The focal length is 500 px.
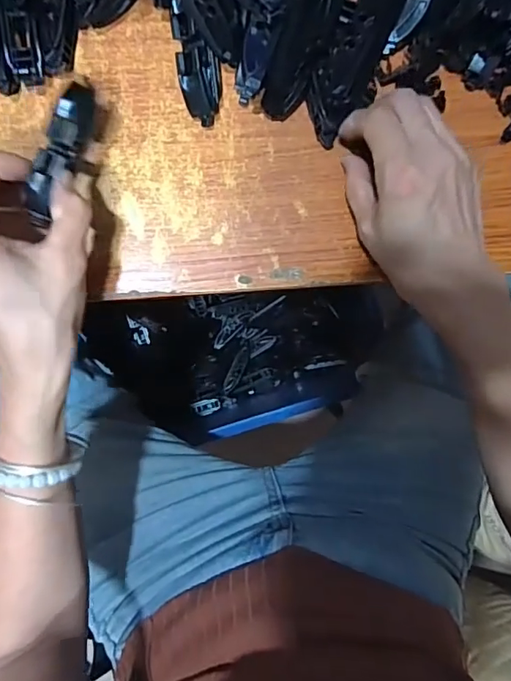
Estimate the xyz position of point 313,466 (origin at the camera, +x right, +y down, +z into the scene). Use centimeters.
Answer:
(5.6, 12.1, 48.3)

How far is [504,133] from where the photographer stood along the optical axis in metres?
0.328

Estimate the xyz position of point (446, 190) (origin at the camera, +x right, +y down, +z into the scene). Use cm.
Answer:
(9.7, -7.7, 25.7)

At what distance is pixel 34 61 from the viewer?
0.288 meters

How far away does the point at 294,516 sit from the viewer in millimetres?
426

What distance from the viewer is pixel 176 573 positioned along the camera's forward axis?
0.415 metres

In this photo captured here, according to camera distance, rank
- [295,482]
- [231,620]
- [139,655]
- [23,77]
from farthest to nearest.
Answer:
[295,482] → [139,655] → [231,620] → [23,77]

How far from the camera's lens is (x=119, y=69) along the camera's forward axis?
31.0 cm

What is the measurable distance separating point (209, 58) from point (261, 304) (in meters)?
0.444

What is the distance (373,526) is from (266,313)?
1.202 feet

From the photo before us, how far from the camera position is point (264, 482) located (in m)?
0.482

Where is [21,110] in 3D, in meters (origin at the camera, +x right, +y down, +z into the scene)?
(-0.143, -0.140, 0.307)

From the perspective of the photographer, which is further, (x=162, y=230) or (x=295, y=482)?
(x=295, y=482)

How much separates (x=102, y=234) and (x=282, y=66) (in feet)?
0.483

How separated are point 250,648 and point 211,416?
0.398 metres

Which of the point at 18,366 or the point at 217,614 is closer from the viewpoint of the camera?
the point at 18,366

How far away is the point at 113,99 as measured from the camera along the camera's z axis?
0.310 metres

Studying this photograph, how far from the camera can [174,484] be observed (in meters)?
0.469

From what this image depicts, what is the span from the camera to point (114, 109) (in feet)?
1.020

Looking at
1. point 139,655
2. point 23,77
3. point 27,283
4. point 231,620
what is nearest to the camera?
point 27,283

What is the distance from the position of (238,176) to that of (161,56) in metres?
0.087

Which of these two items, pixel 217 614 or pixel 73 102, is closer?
pixel 73 102

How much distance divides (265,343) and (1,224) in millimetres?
485
